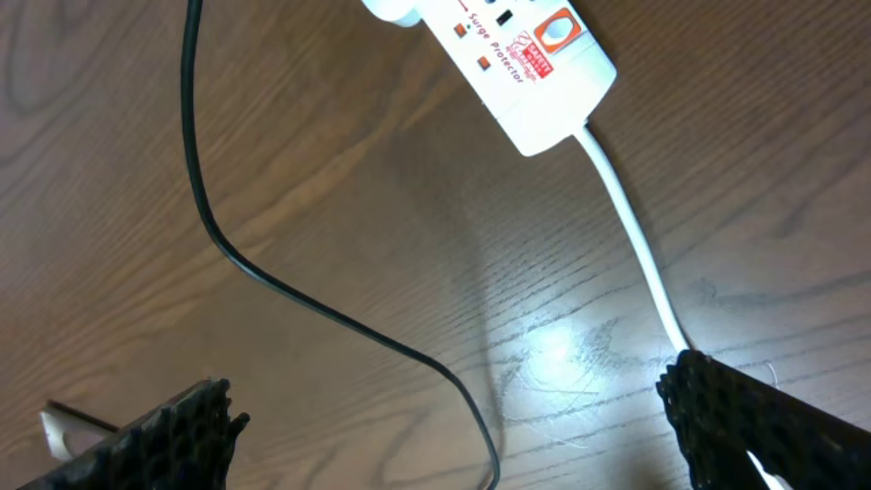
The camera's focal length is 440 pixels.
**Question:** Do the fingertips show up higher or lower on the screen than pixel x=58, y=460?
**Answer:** higher

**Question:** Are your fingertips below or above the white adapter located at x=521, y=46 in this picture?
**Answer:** below

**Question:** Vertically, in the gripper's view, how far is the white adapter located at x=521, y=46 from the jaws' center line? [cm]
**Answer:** 6.9 up

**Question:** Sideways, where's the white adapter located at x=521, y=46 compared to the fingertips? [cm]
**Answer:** 4.7 to the right

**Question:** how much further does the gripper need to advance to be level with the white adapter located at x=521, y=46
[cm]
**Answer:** 18.6

